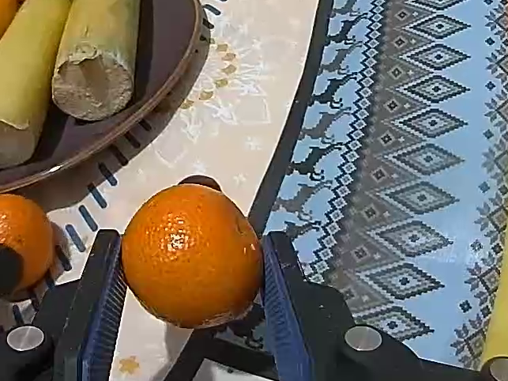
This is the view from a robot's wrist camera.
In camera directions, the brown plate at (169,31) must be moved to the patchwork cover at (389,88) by 8.6 centimetres right, 3.3 centimetres down and 6.4 centimetres back.
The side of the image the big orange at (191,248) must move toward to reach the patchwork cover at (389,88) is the right.
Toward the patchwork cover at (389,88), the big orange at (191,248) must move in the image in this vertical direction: up.
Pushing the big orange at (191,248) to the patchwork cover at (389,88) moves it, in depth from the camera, farther
